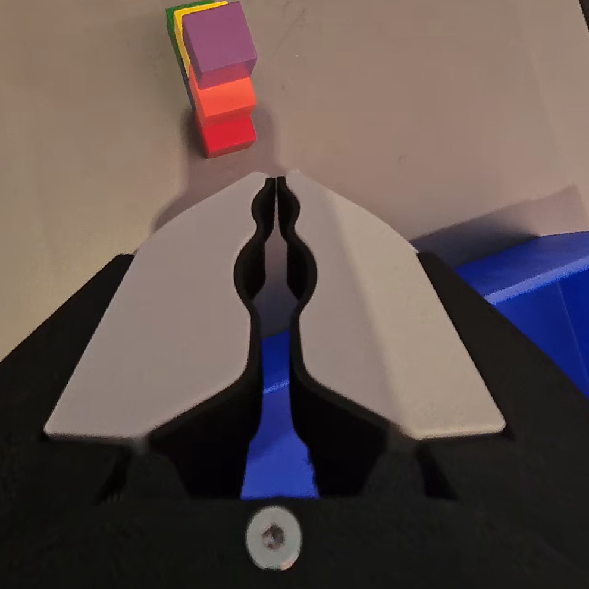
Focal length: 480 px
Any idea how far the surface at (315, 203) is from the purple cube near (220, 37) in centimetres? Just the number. 11.1
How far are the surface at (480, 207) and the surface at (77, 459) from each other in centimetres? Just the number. 28.1
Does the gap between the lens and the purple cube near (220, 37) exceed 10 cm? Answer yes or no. Yes.
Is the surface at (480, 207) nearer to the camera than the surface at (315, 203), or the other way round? surface at (315, 203)
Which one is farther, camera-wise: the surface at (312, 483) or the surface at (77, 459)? surface at (312, 483)
